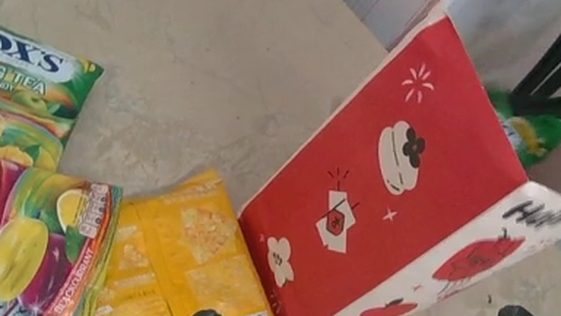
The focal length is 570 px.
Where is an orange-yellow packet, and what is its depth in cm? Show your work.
Pixel: (180, 259)
Edges: (94, 313), (248, 257)
Apparent size = √((248 − 94)² + (313 − 257)²) = 164 px
Actual size ≈ 11.3 cm
Distance = focal length × actual size ÷ apparent size = 570 × 11.3 ÷ 164 = 39.3 cm
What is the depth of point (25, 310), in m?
0.327
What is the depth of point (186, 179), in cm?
47.3
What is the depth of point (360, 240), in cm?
34.5
